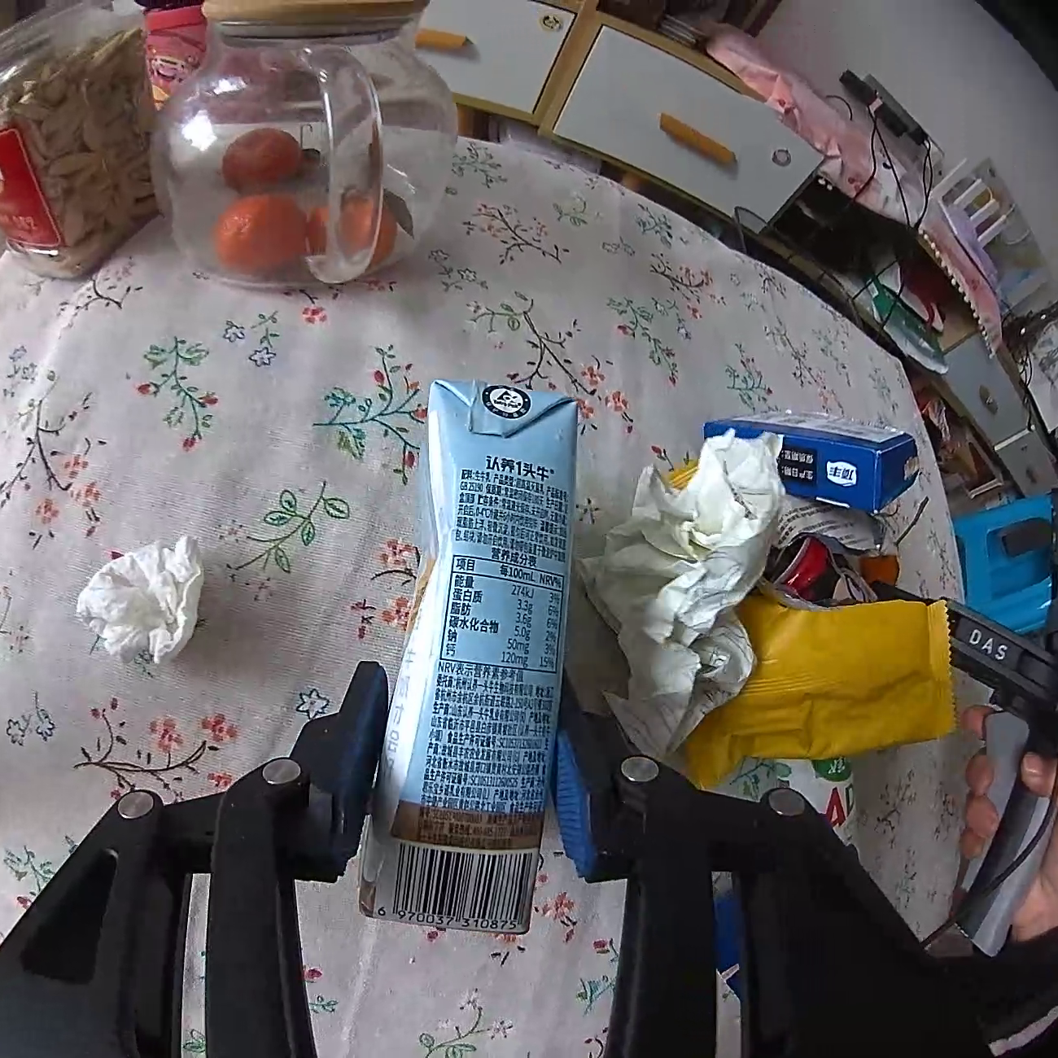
[request] On the horizontal interval spanning the centers of the white tissue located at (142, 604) and the yellow wrapper, which end, left or right, is the yellow wrapper at?
A. right B. left
[reply] A
[request] If the image were flipped so that left becomes right, which side of the white tissue would the yellow wrapper be on, left or right?
A. right B. left
[reply] B
